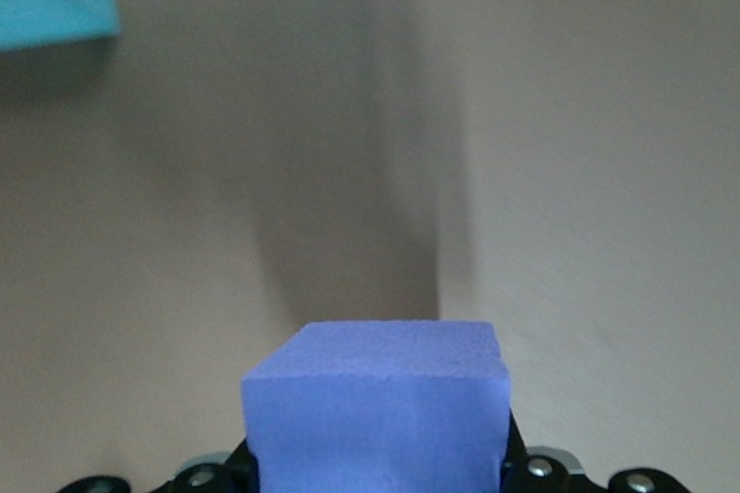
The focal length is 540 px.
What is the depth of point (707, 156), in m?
0.235
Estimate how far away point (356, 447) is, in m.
0.116
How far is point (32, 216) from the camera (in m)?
0.230
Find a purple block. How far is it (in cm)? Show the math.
Position in the image: (377, 420)
Edges: (247, 437), (506, 437)
Span in the image = 506 - 247 = 259 px
Physical span ~ 5.7 cm
Distance = focal length * physical span / span in the image = 540 * 5.7 / 259 = 11.9 cm
